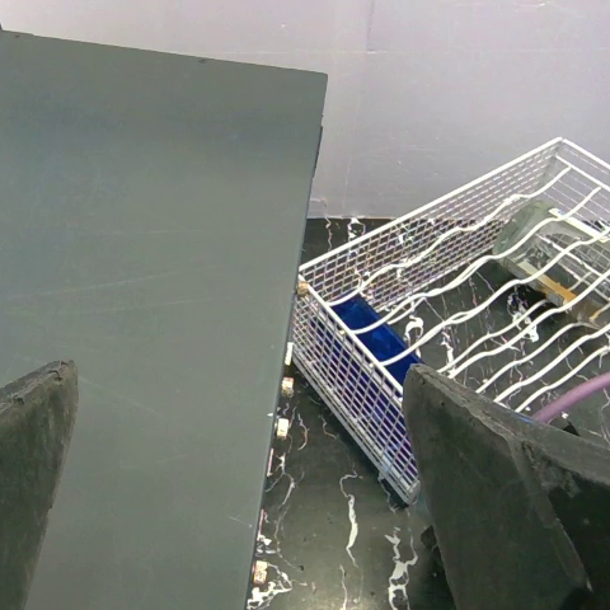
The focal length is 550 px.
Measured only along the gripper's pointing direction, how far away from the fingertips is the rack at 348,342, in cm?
20.0 cm
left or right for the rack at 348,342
right
